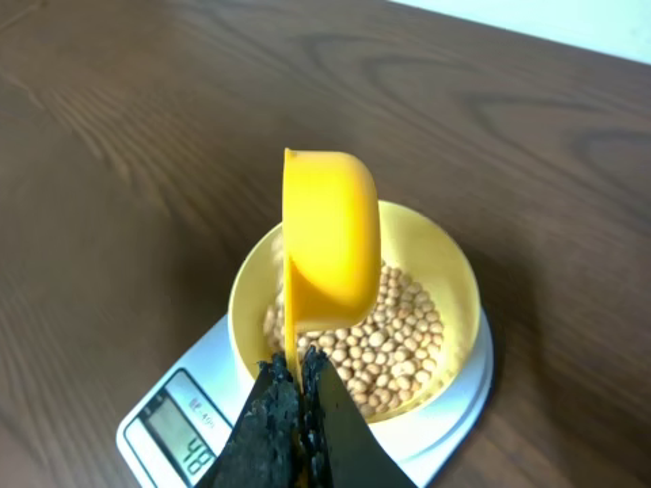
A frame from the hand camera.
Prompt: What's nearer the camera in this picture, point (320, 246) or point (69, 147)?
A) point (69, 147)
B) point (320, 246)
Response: B

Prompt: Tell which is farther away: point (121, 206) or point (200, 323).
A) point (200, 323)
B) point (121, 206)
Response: B

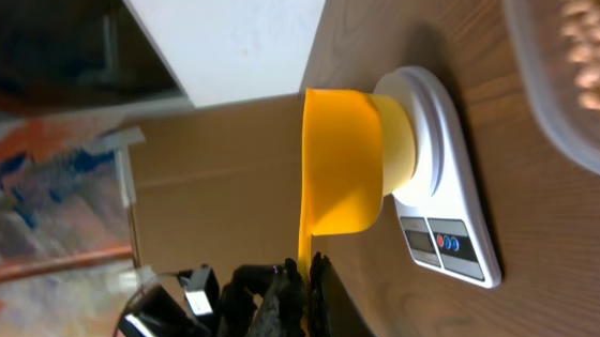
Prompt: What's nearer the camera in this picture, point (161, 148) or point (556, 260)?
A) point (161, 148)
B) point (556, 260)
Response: B

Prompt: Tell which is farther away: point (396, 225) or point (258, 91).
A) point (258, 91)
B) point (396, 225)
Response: A

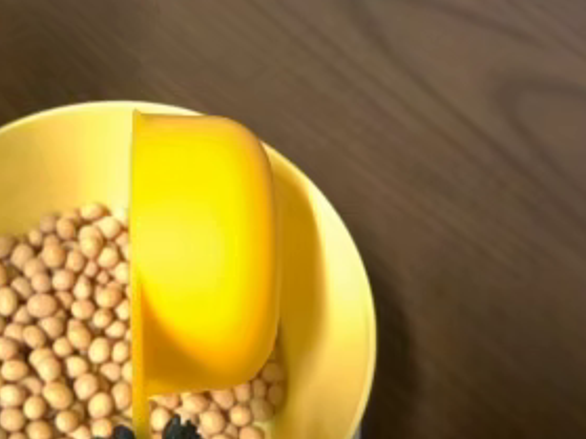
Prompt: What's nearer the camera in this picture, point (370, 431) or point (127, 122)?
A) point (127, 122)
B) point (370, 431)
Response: A

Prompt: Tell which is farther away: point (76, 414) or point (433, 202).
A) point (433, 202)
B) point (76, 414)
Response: A

